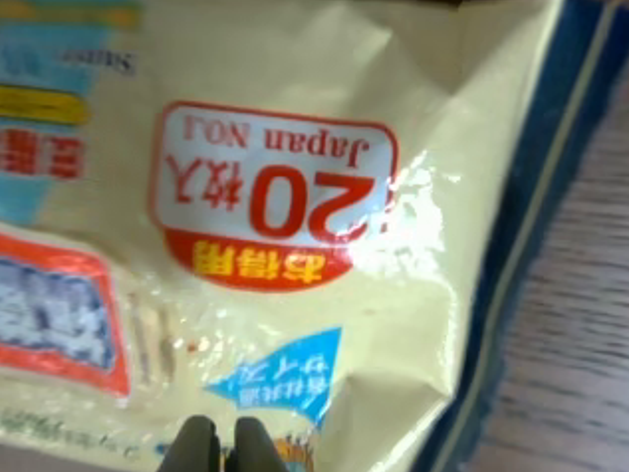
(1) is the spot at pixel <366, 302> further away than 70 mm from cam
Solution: Yes.
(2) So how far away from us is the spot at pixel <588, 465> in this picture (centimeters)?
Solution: 15.7 cm.
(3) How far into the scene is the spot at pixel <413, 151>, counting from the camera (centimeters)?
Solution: 9.9 cm.
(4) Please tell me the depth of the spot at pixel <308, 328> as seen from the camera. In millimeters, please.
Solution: 117 mm.
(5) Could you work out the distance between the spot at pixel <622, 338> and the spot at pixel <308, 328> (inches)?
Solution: 2.5 in.
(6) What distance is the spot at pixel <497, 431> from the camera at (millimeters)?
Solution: 158 mm.
